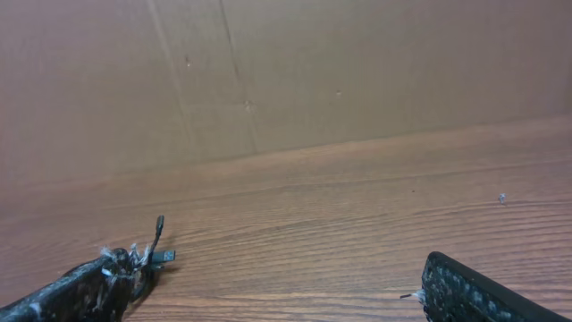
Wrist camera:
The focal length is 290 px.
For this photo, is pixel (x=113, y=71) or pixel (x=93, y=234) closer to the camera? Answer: pixel (x=93, y=234)
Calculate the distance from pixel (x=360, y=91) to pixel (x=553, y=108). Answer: ~0.370 m
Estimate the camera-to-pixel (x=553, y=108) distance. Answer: ~0.554 m
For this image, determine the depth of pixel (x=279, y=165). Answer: ~0.587 m
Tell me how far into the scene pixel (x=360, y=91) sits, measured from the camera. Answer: ~0.580 m
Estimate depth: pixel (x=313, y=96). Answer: ~0.595 m
